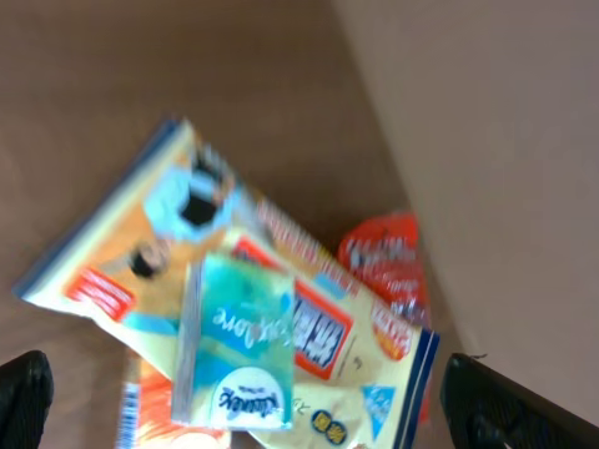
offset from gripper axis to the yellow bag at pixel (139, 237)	2.2 inches left and 0.9 inches down
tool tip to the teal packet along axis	2.9 inches
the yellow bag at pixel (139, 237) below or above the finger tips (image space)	above
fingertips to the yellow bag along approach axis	4.6 inches
